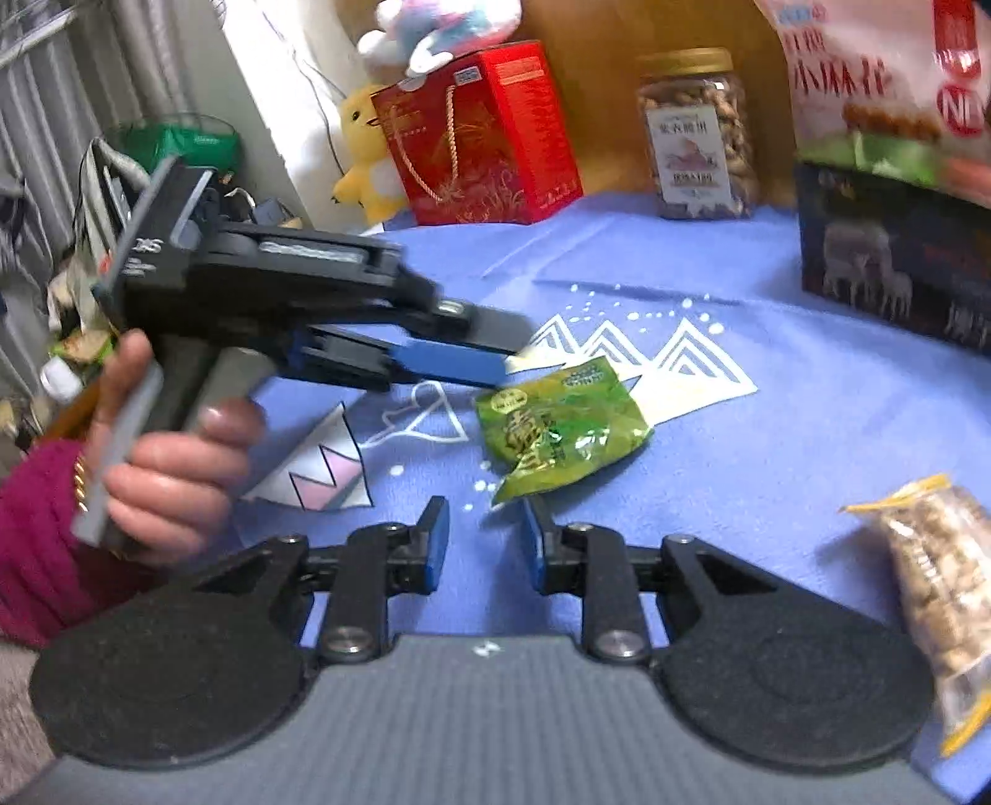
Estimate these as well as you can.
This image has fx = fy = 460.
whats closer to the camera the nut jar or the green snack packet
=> green snack packet
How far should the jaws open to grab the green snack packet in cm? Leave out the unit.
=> 6.7
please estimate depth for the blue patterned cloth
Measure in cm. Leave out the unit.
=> 15.7
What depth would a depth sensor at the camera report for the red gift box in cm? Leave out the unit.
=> 41.4
